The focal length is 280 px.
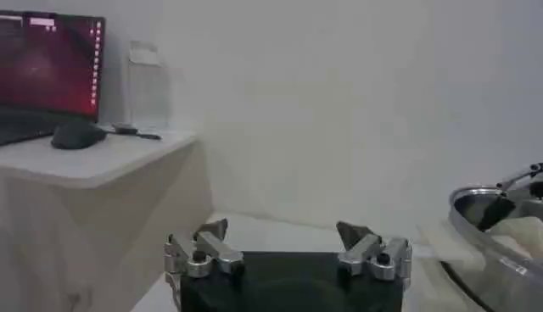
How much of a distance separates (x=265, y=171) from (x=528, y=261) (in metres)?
0.52

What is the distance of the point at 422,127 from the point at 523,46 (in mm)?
224

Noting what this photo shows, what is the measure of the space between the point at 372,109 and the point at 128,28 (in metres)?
0.62

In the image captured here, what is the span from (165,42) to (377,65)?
498 mm

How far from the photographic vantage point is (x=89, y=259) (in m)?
0.88

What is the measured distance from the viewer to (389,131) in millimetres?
623

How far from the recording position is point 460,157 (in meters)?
0.61

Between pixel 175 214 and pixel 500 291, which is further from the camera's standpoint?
pixel 175 214

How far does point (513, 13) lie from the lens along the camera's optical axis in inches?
20.45

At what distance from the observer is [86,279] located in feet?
2.97

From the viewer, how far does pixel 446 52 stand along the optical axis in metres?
0.56

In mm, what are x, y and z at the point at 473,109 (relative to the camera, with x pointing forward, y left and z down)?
(579, -424, -98)

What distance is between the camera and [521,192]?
16.37 inches

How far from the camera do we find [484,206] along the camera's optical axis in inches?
16.65

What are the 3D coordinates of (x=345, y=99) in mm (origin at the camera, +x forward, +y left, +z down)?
(624, -169, -127)

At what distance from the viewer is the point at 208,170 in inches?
28.97

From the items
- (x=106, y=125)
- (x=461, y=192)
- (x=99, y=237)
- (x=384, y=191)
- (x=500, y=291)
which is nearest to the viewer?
(x=500, y=291)

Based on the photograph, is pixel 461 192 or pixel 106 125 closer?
pixel 461 192

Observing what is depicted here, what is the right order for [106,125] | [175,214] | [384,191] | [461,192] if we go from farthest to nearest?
[175,214], [106,125], [384,191], [461,192]

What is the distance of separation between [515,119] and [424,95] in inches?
7.24

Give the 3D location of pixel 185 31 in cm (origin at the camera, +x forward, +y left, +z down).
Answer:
(65.9, 20.0, -29.5)

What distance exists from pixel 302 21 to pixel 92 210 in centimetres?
78.8

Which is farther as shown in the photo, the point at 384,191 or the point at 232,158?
the point at 232,158
